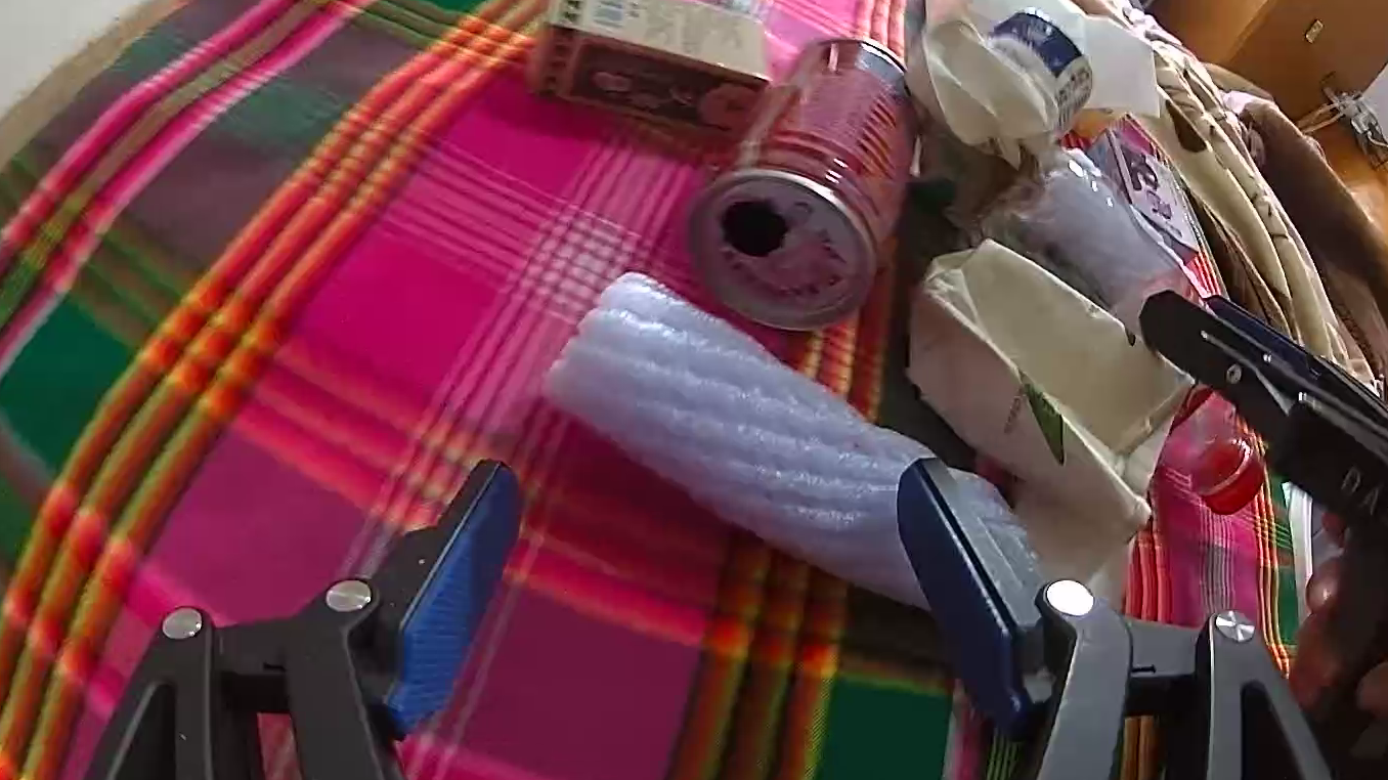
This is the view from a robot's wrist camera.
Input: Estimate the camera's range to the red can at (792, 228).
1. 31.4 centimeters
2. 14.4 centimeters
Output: 2
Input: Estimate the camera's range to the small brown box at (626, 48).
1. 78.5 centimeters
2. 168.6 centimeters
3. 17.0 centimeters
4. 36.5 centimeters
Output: 3
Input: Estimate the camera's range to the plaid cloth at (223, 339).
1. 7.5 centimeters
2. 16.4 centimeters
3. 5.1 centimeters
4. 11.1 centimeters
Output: 4
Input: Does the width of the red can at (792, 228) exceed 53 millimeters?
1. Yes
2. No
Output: 2
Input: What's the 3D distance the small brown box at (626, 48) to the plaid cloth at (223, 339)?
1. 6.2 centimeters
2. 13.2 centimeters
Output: 2
